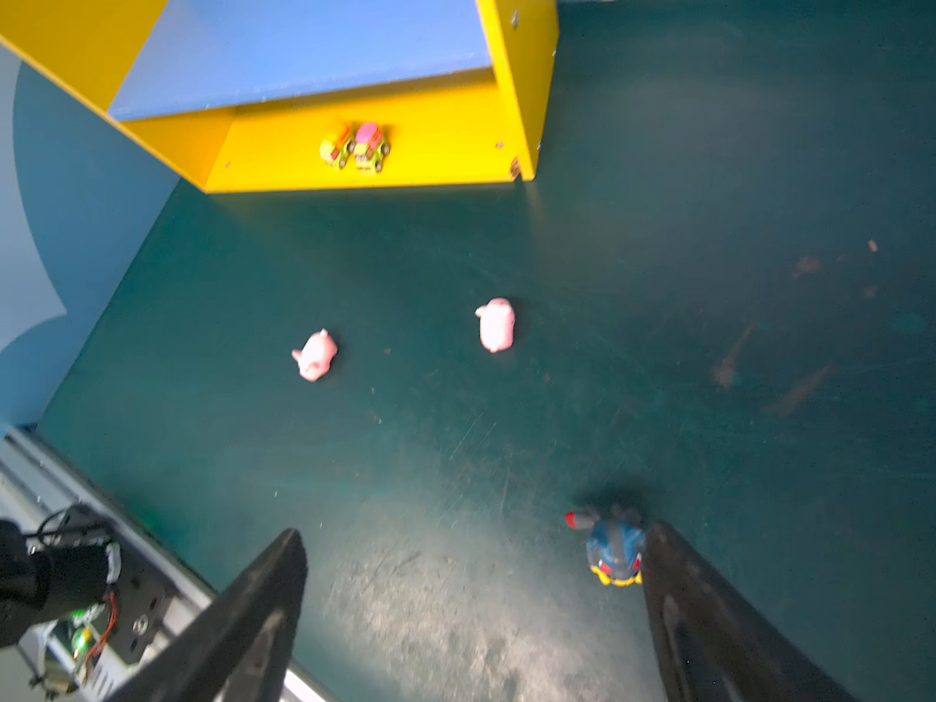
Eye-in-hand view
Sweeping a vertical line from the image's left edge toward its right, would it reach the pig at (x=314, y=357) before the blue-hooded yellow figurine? yes
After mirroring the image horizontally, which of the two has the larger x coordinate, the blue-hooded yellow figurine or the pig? the pig
